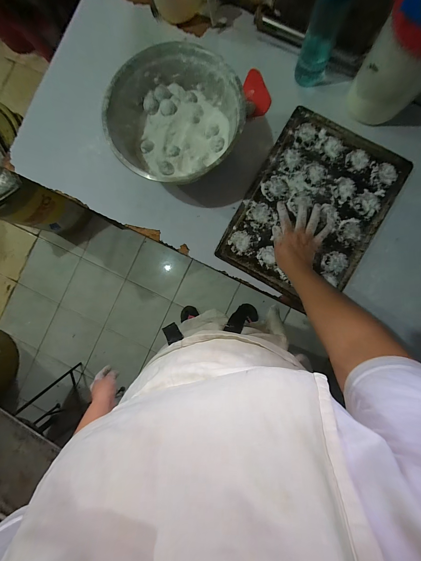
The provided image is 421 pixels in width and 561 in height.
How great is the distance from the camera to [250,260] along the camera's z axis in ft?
2.05

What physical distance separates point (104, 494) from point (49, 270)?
1.52 m

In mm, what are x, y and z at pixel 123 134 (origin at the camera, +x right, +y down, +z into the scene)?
(-202, -340, 556)

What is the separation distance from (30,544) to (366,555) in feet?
0.61

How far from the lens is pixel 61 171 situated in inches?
26.88

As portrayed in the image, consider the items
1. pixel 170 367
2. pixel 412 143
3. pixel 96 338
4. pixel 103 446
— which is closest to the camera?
pixel 103 446

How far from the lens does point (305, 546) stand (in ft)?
0.43

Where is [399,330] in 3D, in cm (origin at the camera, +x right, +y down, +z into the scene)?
(46.7, 12.4, 59.2)

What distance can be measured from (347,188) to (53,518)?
2.471 feet

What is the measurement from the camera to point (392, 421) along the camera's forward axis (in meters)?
0.21

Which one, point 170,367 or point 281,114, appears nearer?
point 170,367

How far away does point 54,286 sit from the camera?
1402 mm

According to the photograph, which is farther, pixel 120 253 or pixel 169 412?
pixel 120 253

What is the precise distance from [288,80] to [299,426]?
2.657 feet

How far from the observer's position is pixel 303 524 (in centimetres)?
13.8

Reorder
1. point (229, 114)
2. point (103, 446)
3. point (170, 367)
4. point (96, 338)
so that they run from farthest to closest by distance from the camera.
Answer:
point (96, 338) > point (229, 114) > point (170, 367) > point (103, 446)

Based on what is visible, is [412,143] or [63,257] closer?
[412,143]

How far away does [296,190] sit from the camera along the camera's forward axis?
62.6cm

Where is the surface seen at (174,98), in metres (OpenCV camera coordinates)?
(-0.089, -0.451, 0.592)

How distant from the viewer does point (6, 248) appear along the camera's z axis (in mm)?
1406

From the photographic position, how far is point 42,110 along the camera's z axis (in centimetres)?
67.4

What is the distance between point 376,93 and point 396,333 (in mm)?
560

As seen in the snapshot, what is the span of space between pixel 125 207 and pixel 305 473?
66.7 cm
